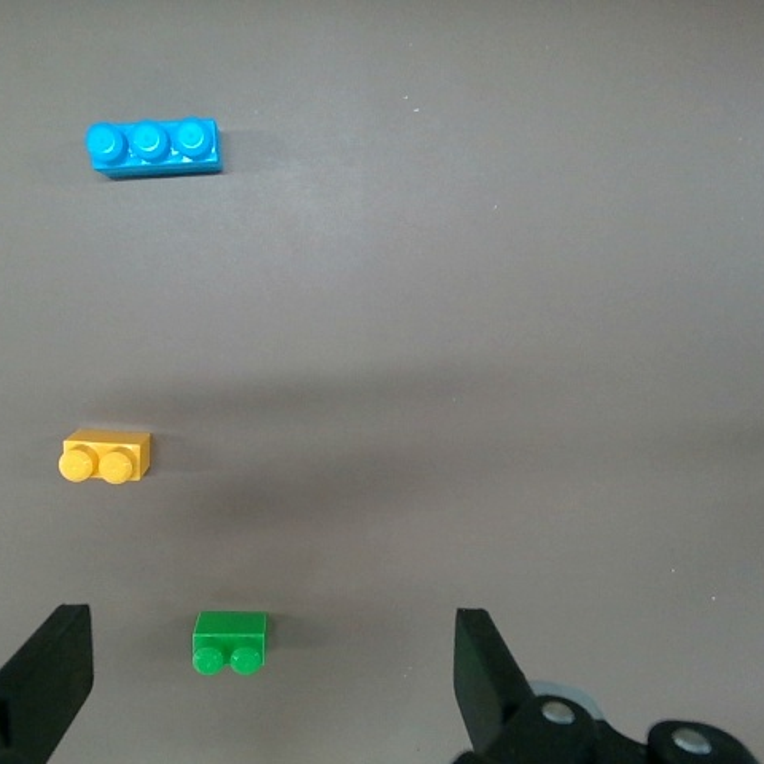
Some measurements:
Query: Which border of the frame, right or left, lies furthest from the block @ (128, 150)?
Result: Right
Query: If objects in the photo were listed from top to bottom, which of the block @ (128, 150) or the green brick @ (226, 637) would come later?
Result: The green brick
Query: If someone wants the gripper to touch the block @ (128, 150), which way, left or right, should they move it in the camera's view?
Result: Left
